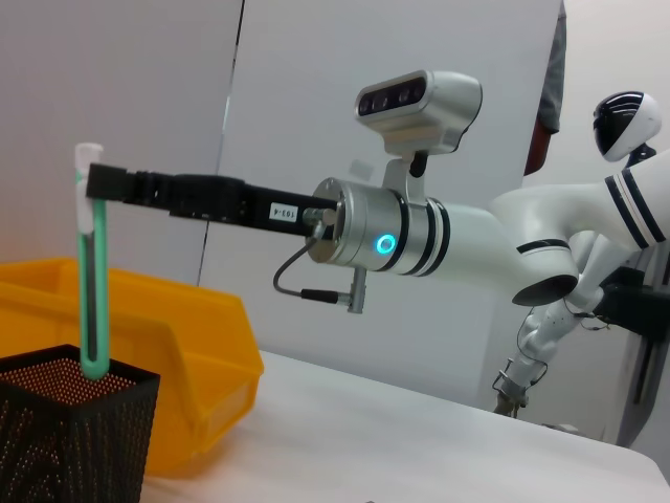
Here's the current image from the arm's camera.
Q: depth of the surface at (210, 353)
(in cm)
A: 58.0
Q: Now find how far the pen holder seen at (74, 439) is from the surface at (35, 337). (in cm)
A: 18.8
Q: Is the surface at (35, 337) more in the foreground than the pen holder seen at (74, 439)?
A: no
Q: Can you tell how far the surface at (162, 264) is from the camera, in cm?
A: 79.5
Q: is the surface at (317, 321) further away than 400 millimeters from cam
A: yes
